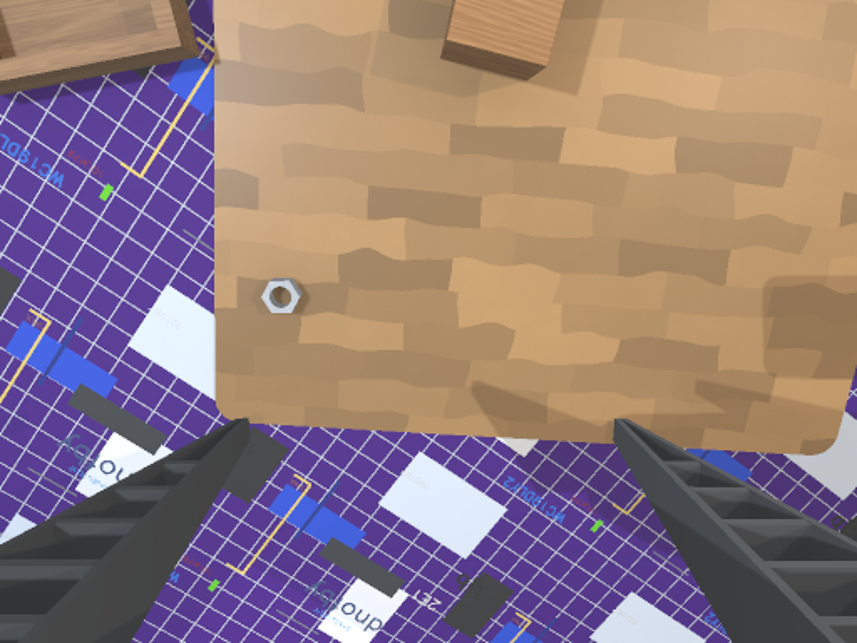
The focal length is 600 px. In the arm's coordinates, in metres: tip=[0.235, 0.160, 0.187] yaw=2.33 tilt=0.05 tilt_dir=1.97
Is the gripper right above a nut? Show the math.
Nut: pixel (273, 302)
Going straight down, the gripper lands at: (416, 304)
Gap right in the image: about -0.070 m
Gap up in the image: about 0.003 m
Image right, in the arm's axes = (cos(yaw), sin(yaw)) = (cos(2.33), sin(2.33)) = (-0.688, 0.725)
Image up, in the arm's axes = (-sin(yaw), cos(yaw)) = (-0.725, -0.688)
Move = gap right * image right + gap up * image up = -0.070 * (-0.688, 0.725) + 0.003 * (-0.725, -0.688) = (0.046, -0.053) m
New position = tip + move = (0.235, 0.160) + (0.046, -0.053) = (0.281, 0.107) m
Distance to move = sqrt(0.046^2 + (-0.053)^2) = 0.070 m
Lined up (within 0.02 m)? 0.070 >= 0.02, so no
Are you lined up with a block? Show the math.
Block: pixel (502, 36)
Going straight down, the gripper lands at: (416, 304)
Gap right in the image: about 0.033 m
Gap up in the image: about 0.116 m
Image right, in the arm's axes = (cos(yaw), sin(yaw)) = (cos(2.33), sin(2.33)) = (-0.688, 0.725)
Image up, in the arm's axes = (-sin(yaw), cos(yaw)) = (-0.725, -0.688)
Move = gap right * image right + gap up * image up = 0.033 * (-0.688, 0.725) + 0.116 * (-0.725, -0.688) = (-0.107, -0.056) m
New position = tip + move = (0.235, 0.160) + (-0.107, -0.056) = (0.128, 0.104) m
Distance to move = sqrt((-0.107)^2 + (-0.056)^2) = 0.121 m
Lined up (within 0.02 m)? 0.121 >= 0.02, so no
